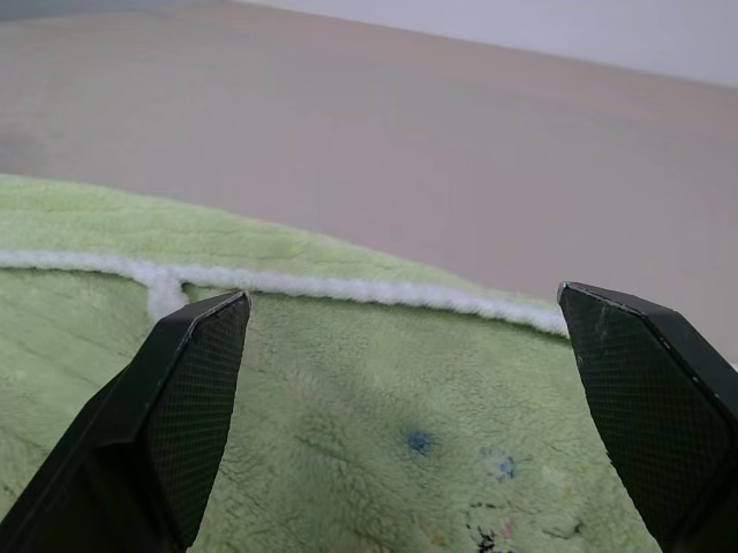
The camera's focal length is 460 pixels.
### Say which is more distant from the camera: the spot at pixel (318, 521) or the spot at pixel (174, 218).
the spot at pixel (174, 218)

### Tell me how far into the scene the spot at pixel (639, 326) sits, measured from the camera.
about 3.0 in

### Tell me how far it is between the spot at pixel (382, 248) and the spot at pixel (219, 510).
about 5.1 in

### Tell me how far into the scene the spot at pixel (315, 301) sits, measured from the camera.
about 7.2 in

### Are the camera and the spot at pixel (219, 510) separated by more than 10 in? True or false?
false

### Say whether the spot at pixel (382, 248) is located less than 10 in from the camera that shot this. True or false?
true

